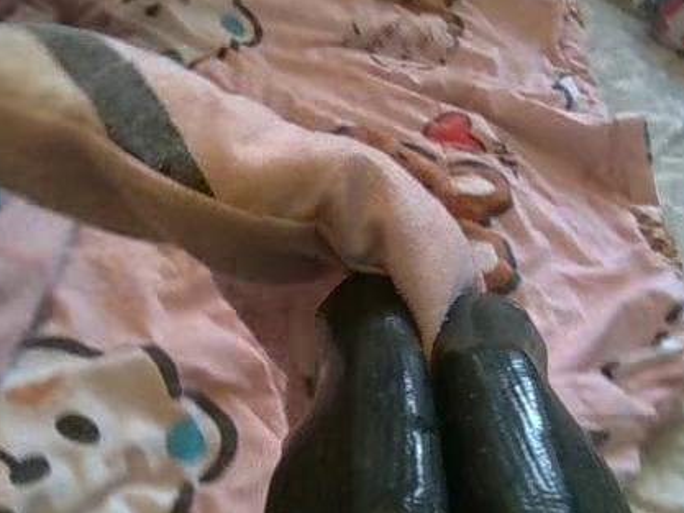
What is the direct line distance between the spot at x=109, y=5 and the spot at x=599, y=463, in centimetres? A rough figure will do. 78 centimetres
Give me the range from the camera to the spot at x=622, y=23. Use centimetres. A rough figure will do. 113 centimetres
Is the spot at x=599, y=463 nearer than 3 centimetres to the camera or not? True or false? false
